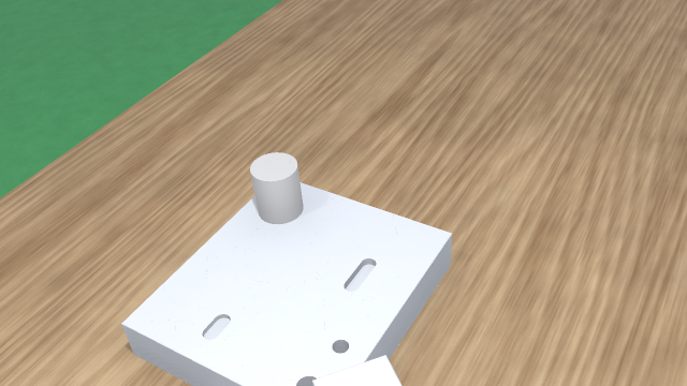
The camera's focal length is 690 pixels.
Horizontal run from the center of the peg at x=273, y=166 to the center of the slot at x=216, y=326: 11.7 cm
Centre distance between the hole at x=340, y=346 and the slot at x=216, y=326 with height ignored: 8.2 cm
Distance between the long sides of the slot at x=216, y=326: 1.1 cm
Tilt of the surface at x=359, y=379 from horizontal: 0°
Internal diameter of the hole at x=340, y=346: 1.0 cm
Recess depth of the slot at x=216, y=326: 0.4 cm
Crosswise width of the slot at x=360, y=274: 1.0 cm
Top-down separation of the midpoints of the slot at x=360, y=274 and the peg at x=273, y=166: 9.4 cm
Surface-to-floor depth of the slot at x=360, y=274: 0.6 cm
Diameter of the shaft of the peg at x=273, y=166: 3.5 cm
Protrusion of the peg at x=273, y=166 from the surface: 4.1 cm
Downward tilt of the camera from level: 39°
